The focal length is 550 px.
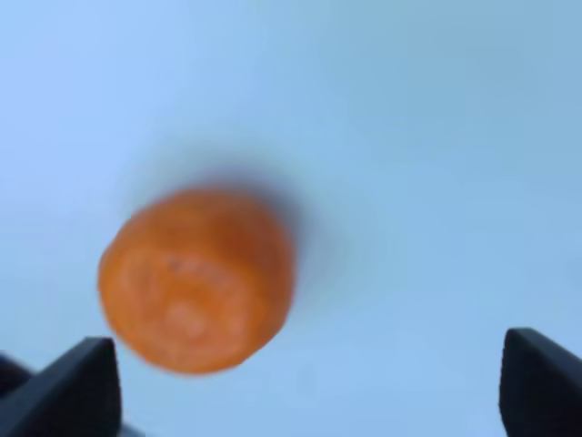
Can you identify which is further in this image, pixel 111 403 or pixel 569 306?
pixel 569 306

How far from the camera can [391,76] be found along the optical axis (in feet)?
0.69

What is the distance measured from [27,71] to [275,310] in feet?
0.43

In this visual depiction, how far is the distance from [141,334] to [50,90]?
0.337 ft

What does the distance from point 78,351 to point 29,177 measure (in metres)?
0.15

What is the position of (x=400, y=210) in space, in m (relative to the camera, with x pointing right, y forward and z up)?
(0.047, 0.232, 0.005)

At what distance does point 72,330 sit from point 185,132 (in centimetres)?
11.6

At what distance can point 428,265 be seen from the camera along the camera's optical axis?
0.795ft

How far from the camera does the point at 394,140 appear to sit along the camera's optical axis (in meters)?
0.22

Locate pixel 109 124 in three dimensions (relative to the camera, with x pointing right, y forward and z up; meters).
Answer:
(-0.072, 0.221, 0.039)

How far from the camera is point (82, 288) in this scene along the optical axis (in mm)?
254

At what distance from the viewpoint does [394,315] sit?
0.25 m

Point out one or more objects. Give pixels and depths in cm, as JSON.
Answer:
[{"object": "orange", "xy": [195, 279], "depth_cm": 18.4}]

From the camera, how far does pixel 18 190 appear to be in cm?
23.4

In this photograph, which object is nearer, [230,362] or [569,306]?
[230,362]

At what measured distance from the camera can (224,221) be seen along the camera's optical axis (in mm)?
195

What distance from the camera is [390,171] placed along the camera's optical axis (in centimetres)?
22.5

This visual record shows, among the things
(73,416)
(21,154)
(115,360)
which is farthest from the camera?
(21,154)
